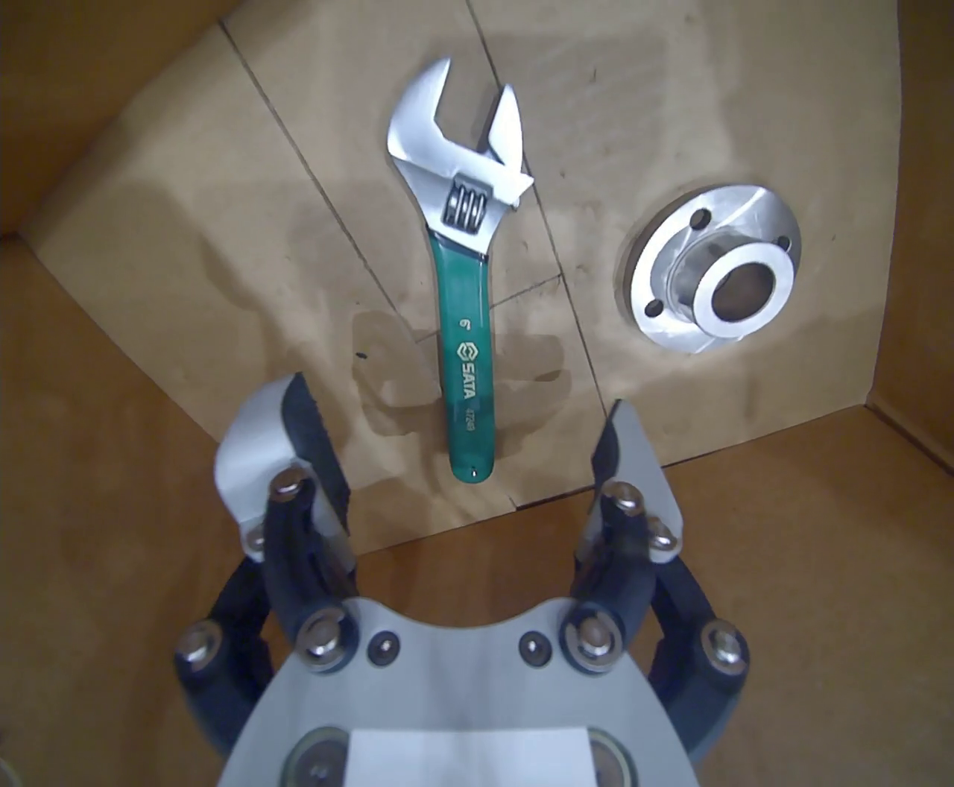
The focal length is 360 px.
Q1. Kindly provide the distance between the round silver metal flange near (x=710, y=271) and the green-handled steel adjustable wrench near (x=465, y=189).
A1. 78 mm

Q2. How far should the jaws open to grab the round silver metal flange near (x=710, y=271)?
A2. Around 61 mm across.

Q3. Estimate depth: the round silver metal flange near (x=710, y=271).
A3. Somewhere near 102 mm.

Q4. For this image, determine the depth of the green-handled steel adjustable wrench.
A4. It's about 108 mm away.

